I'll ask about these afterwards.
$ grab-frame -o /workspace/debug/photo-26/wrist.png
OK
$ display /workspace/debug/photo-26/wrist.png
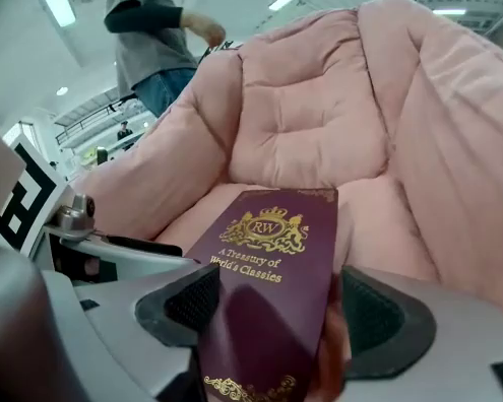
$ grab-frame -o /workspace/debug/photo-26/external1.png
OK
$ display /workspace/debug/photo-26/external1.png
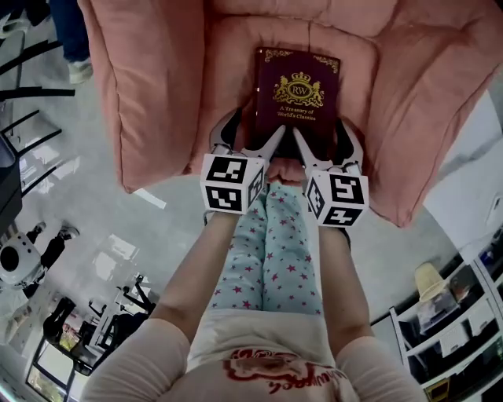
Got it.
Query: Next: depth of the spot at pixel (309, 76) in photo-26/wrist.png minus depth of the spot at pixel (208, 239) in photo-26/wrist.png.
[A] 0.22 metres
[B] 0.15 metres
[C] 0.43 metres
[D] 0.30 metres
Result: [B]
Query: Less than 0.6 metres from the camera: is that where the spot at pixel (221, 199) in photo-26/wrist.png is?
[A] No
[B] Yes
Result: [B]
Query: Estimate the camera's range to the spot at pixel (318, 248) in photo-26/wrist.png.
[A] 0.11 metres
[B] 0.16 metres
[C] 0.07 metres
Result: [A]
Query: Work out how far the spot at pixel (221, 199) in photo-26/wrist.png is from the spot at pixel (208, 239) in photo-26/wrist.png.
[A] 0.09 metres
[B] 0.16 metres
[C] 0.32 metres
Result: [B]
